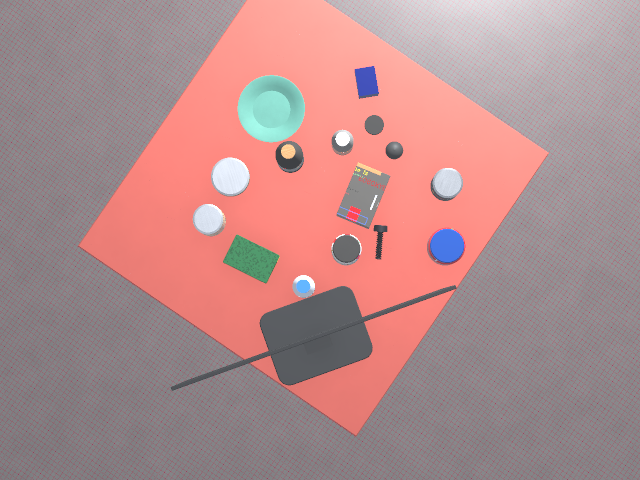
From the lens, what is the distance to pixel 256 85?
4.774m

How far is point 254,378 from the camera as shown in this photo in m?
5.574

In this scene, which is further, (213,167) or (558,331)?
(558,331)

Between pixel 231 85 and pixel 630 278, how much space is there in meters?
1.347

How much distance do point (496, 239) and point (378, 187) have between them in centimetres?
93.6

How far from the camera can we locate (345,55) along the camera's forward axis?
4791mm

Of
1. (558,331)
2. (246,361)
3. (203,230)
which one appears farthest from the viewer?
(558,331)

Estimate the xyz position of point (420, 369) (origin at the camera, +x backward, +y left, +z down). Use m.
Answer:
(-5.571, -0.260, 0.335)

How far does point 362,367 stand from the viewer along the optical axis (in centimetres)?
476.6

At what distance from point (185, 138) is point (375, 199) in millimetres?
448

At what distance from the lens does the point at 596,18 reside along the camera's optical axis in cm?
560.1

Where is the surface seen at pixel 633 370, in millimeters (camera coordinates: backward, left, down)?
(-5567, -810, 337)

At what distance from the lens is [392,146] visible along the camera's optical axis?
186.79 inches

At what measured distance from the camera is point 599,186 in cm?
558.5

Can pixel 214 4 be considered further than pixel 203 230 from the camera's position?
Yes

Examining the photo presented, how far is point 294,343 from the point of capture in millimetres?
4257

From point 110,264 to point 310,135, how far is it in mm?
528
